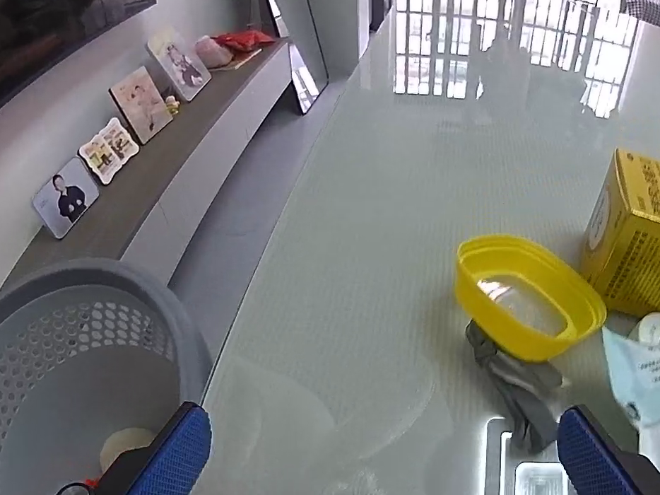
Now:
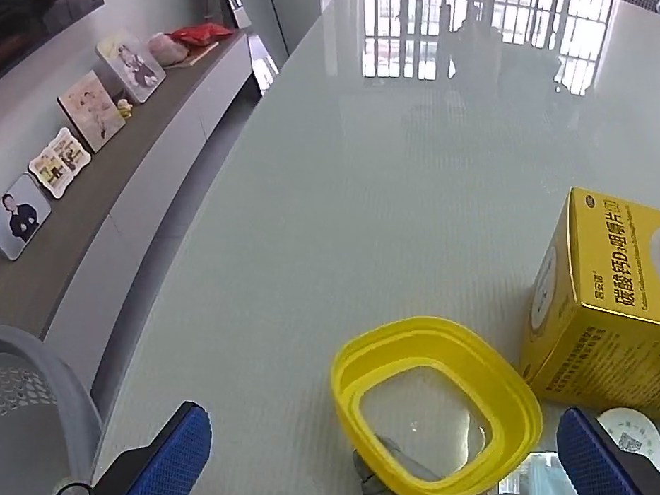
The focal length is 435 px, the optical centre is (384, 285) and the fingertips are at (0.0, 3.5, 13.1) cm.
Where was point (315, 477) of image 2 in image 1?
[429, 354]
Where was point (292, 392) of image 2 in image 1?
[398, 301]
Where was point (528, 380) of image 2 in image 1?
[592, 283]
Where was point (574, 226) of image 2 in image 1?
[620, 168]
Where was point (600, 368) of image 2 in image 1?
[643, 274]
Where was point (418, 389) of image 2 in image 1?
[509, 290]
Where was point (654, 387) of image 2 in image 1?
out of view
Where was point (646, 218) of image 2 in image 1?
out of view
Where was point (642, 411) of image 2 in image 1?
out of view
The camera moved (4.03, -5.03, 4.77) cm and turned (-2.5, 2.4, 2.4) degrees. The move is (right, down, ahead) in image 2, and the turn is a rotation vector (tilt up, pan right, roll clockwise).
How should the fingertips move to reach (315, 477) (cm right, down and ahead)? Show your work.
Match in image 1: (429, 354)
Lens distortion: too large to triangulate
Depth ≈ 15.4 cm
Right of the camera ≈ -2.6 cm
Down from the camera ≈ 7.4 cm
From the fingertips = (right, down, depth) − fingertips = (-2.6, 7.4, 15.4) − (0.0, 3.5, 13.1) = (-2.6, 3.9, 2.3) cm
Would closing now pinch that exact spot? no
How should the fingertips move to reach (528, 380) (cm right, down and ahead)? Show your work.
Match in image 1: (592, 283)
Lens distortion: large, but it mostly cancels out here
Corrected for the turn = (592, 283) rotated by (2.5, -2.4, -2.4) degrees = (570, 256)
Shift in y = 256 − 380 = -124 px
Pixels from centre = 256 − 285 = -29 px
Depth = (focal length × move down − pixels from centre × move ahead) ÷ shift = (435 × (-5.03) − (-29) × 4.77) ÷ (-124) = (-2188.05 − (-138.33)) ÷ (-124) = -2049.72 ÷ (-124) = 16.5 cm
Right of the camera ≈ 5.8 cm
Down from the camera ≈ 3.8 cm
From the fingertips = (right, down, depth) − fingertips = (5.8, 3.8, 16.5) − (0.0, 3.5, 13.1) = (5.8, 0.3, 3.4) cm
Would closing now pinch that exact spot? no
